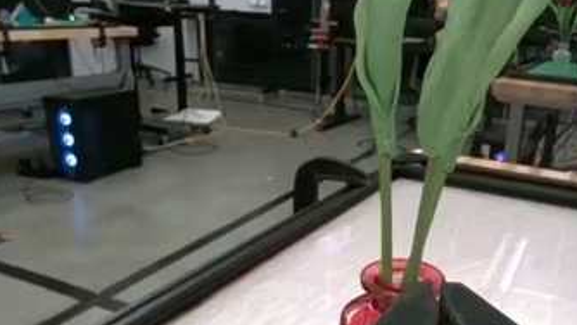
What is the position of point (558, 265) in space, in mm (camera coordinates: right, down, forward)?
(273, 103, 525)

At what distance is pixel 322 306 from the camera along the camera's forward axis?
46.3cm

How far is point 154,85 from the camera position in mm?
5411

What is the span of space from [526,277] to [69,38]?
131.07 inches

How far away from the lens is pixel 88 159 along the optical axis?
3.452 meters

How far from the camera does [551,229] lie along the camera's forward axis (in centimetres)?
61.6

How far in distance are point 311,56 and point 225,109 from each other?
3.223 ft

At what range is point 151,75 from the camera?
5.511 meters

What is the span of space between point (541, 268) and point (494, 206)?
0.182 meters

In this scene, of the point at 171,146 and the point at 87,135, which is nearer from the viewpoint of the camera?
the point at 87,135

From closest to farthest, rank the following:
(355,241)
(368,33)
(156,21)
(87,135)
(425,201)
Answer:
(425,201) → (368,33) → (355,241) → (87,135) → (156,21)

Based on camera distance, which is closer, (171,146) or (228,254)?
(228,254)

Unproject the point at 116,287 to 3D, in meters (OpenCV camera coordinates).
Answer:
(-0.648, 0.487, 2.249)

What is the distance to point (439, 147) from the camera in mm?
194

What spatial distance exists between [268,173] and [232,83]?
102.53 inches

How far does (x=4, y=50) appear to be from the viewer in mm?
3240

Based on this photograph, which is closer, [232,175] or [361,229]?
[361,229]

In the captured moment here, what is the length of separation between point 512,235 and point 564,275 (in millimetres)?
101

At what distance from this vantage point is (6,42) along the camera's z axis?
3110 millimetres

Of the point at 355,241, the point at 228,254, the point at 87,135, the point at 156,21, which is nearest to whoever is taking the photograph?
the point at 228,254

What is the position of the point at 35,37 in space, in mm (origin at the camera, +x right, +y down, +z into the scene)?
(-1288, -638, 3226)

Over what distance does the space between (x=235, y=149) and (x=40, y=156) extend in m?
1.217

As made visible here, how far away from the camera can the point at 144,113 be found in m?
4.533
